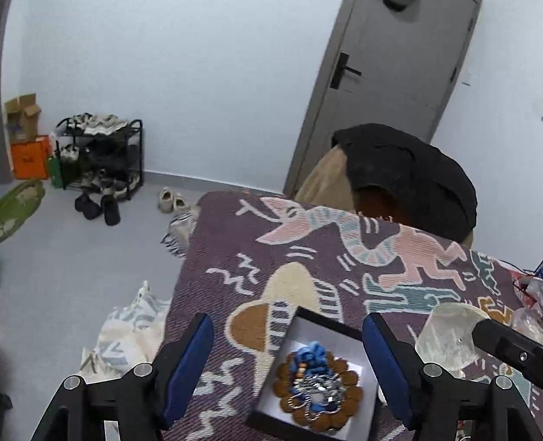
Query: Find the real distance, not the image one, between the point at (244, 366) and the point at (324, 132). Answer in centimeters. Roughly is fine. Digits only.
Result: 159
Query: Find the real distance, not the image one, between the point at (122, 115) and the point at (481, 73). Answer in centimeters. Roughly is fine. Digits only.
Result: 229
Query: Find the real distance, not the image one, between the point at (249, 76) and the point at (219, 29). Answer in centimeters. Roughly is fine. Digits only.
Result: 36
